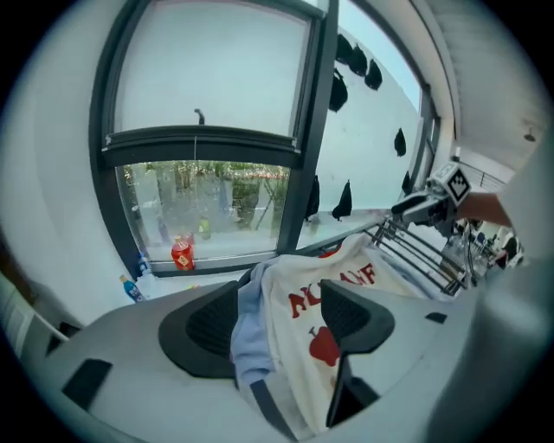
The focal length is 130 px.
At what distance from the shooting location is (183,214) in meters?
0.55

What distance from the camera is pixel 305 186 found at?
61.4 centimetres

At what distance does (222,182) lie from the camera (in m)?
0.55

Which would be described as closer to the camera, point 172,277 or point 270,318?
point 270,318

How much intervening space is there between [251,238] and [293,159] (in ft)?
1.64

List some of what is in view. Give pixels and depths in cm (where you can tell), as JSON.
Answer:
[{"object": "T-shirt", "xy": [298, 298], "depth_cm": 20.1}, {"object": "light blue garment", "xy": [246, 333]}, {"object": "rack", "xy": [416, 253]}]

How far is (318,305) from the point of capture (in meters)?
0.19

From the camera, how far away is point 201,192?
1.764 ft

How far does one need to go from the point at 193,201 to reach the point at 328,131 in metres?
0.78

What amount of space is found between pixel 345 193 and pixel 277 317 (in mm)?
897

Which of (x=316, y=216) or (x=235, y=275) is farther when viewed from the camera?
(x=316, y=216)

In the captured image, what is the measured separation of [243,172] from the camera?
56.4 cm

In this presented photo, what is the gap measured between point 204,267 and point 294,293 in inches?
26.84

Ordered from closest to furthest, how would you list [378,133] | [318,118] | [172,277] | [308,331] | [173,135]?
[308,331] < [173,135] < [318,118] < [172,277] < [378,133]

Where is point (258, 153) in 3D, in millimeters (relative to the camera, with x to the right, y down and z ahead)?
(-90, -272, 492)

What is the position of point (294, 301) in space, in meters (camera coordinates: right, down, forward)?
(0.024, 0.135, 0.196)

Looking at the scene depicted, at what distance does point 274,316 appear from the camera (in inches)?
6.83

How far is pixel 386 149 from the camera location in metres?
0.85
